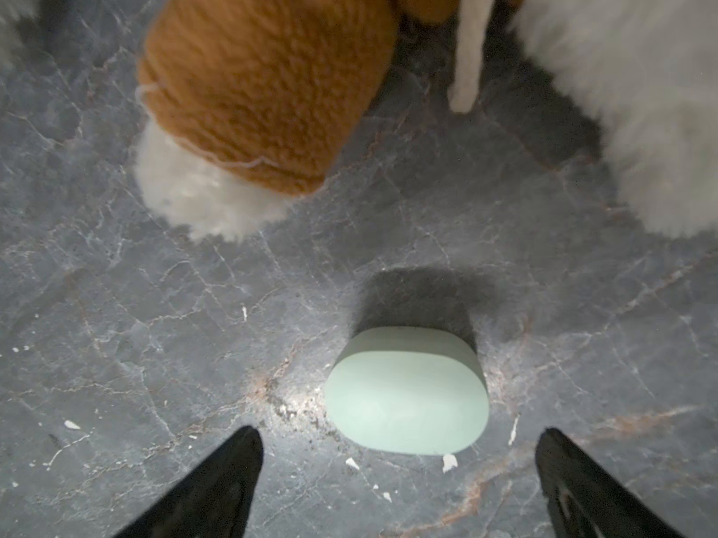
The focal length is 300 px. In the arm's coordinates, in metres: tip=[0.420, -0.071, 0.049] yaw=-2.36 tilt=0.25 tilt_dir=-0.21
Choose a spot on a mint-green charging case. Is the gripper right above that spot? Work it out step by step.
Mint-green charging case: at (406, 395)
Spot straight below the gripper: (404, 409)
Error right in the image: about 0.001 m
Error up in the image: about 0.005 m
Image right, in the arm's axes = (cos(yaw), sin(yaw)) = (cos(-2.36), sin(-2.36)) = (-0.710, -0.704)
Image up, in the arm's axes = (-sin(yaw), cos(yaw)) = (0.704, -0.710)
Move = error right * image right + error up * image up = 0.001 * (-0.710, -0.704) + 0.005 * (0.704, -0.710) = (0.003, -0.004) m
Goal = tip + move = (0.420, -0.071) + (0.003, -0.004) = (0.423, -0.075) m
Length of the move = sqrt(0.003^2 + (-0.004)^2) = 0.005 m
Lined up (within 0.02 m)? 0.005 < 0.02, so yes
